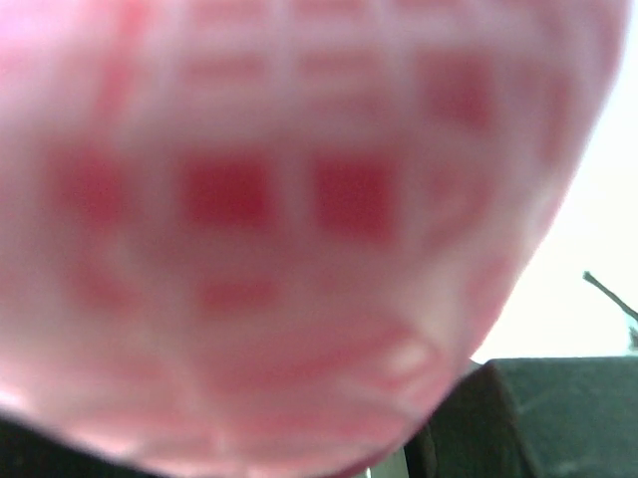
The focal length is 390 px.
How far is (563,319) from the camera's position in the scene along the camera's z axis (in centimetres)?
52.7

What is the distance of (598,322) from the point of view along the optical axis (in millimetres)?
514

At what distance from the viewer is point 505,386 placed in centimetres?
3.3

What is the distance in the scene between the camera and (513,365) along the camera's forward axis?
0.03 metres

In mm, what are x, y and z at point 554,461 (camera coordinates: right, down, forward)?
(18, 17, 29)

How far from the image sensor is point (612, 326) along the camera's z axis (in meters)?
0.51

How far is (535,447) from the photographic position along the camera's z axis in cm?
2.9

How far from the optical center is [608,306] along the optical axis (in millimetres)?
523

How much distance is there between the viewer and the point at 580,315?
0.52 meters

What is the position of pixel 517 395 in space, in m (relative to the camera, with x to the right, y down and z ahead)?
(0.016, 0.013, 0.032)

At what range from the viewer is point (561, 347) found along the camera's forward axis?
0.51m
